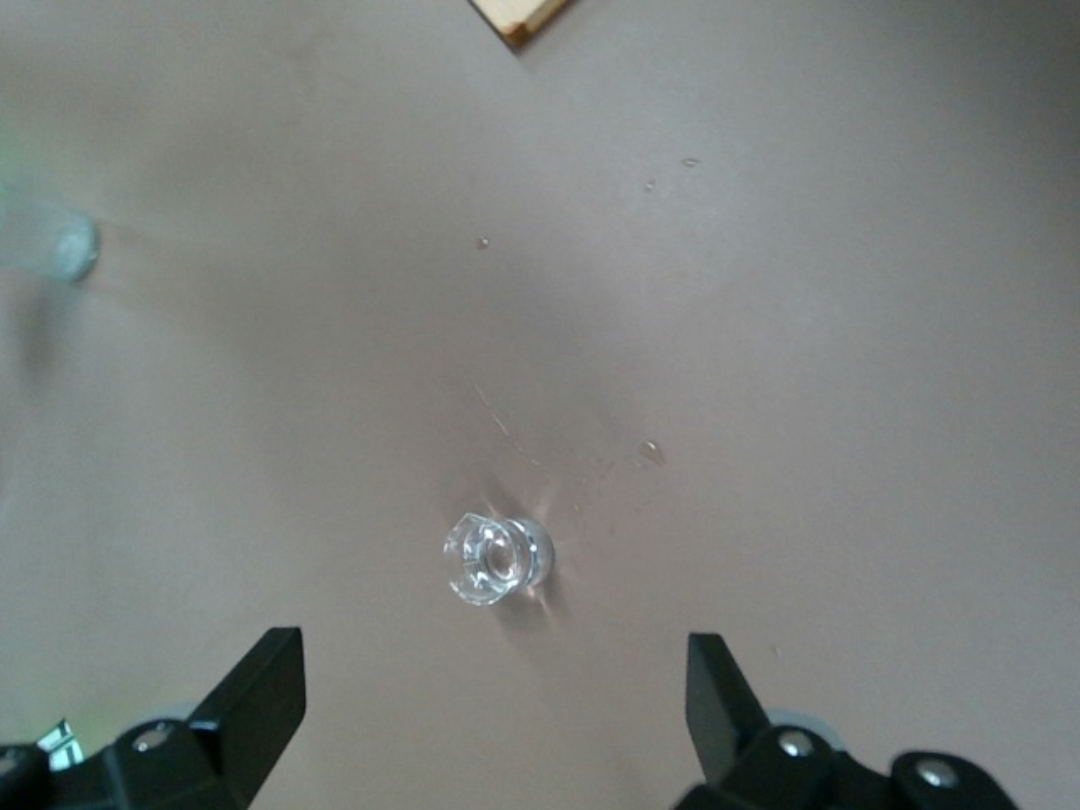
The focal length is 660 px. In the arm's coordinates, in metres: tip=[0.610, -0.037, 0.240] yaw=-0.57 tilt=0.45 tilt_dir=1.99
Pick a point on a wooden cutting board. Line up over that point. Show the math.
Wooden cutting board: pixel (518, 29)
Spot straight below the gripper: (676, 555)
Offset right in the image: about -0.095 m
Offset up in the image: about 0.363 m
Image right, in the arm's axes = (cos(yaw), sin(yaw)) = (cos(-0.57), sin(-0.57)) = (0.842, -0.540)
Image up, in the arm's axes = (-sin(yaw), cos(yaw)) = (0.540, 0.842)
Move = offset right * image right + offset up * image up = -0.095 * (0.842, -0.540) + 0.363 * (0.540, 0.842) = (0.116, 0.357) m
Target = tip + move = (0.610, -0.037) + (0.116, 0.357) = (0.726, 0.320) m
Distance to move = sqrt(0.116^2 + 0.357^2) = 0.375 m
Already lined up (within 0.02 m)? 0.375 >= 0.02, so no
